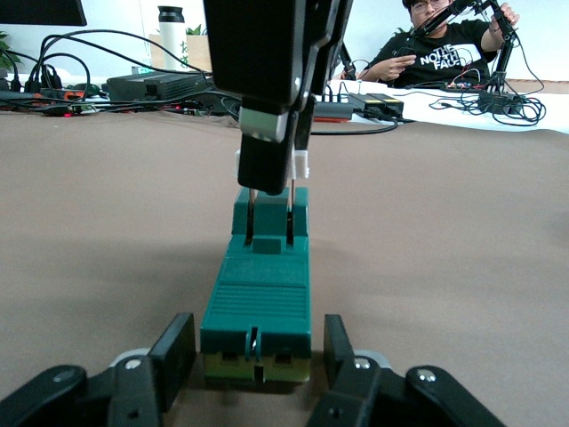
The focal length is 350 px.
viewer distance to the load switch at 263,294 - 14.9 centimetres
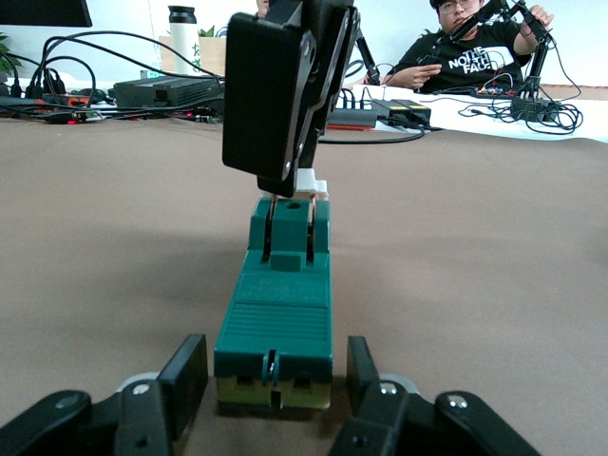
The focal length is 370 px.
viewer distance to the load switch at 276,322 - 14.5 centimetres
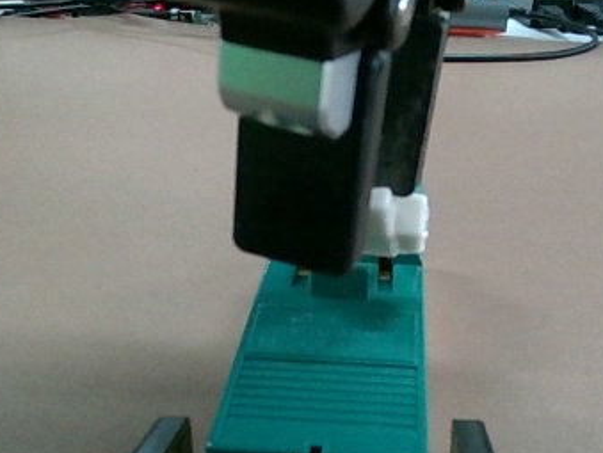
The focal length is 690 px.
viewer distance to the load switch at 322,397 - 14.4 centimetres
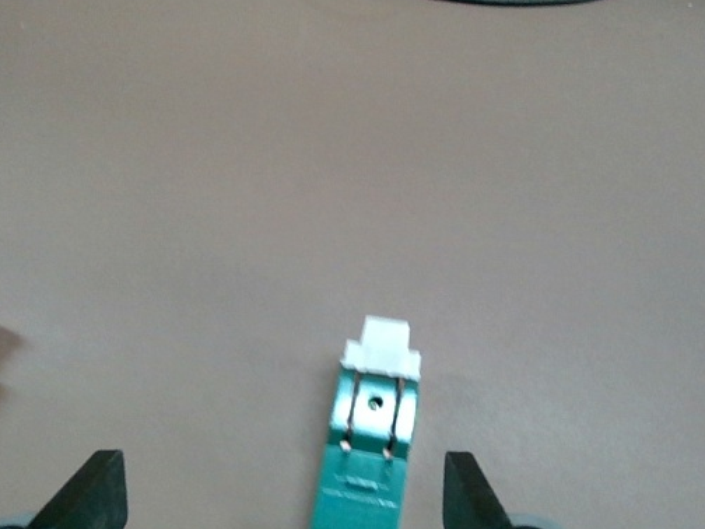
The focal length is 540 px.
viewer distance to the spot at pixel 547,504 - 29.1 centimetres
